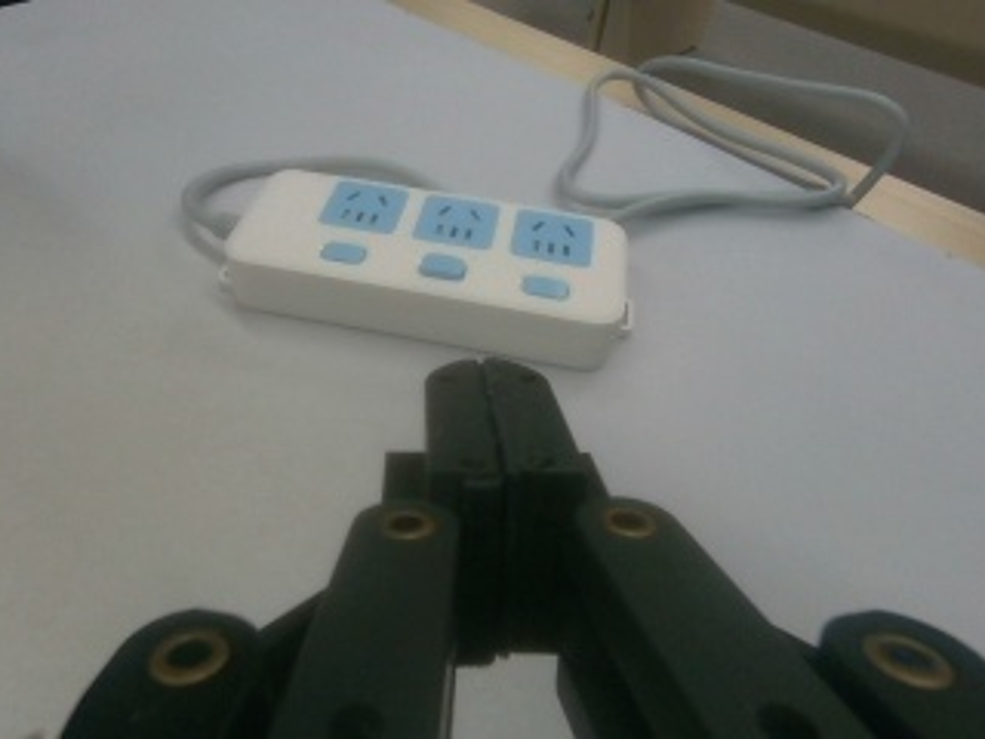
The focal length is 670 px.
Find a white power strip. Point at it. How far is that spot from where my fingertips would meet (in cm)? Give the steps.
Where the fingertips would meet: at (473, 408), depth ~ 11.2 cm
White power strip: at (487, 275), depth ~ 27.3 cm
Forward = object depth - fingertip depth = 27.3 - 11.2 = 16.1 cm
Right of the fingertips ~ 1.9 cm
Down from the fingertips ~ -4.5 cm
Distance = sqrt(forward**2 + right**2 + down**2) = sqrt(16.1**2 + 1.9**2 + (-4.5)**2) = 16.8 cm
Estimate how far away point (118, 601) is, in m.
0.209
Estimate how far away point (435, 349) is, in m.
0.285
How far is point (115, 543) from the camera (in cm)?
22.2
